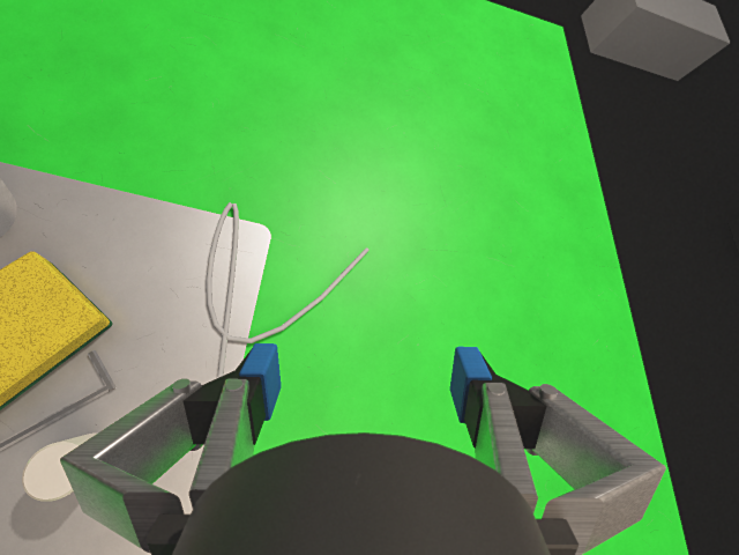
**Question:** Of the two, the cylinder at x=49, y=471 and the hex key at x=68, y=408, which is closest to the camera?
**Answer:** the cylinder

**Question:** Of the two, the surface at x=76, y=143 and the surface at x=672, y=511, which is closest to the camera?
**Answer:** the surface at x=76, y=143

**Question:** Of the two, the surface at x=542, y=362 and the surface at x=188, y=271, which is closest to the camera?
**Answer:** the surface at x=188, y=271

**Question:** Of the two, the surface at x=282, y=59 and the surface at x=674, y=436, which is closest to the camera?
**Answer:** the surface at x=282, y=59

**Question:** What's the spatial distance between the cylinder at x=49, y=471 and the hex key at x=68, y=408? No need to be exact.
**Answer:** roughly 6 cm

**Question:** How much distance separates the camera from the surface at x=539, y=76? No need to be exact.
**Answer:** roughly 55 cm

